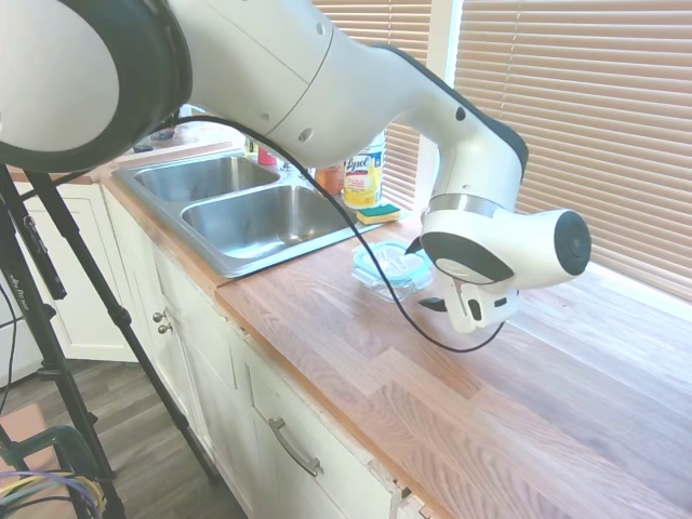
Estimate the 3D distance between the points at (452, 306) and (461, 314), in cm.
2.1
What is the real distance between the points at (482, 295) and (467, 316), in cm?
7.1
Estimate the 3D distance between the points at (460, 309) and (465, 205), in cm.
23.1
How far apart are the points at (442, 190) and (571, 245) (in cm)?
14.2
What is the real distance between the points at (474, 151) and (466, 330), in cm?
27.1
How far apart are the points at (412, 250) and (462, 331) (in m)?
0.171
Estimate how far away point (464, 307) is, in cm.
62.7
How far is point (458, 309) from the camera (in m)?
0.637
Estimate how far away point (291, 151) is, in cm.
32.6
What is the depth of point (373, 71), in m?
0.325
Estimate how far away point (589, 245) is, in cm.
45.0
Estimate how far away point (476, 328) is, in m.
0.597
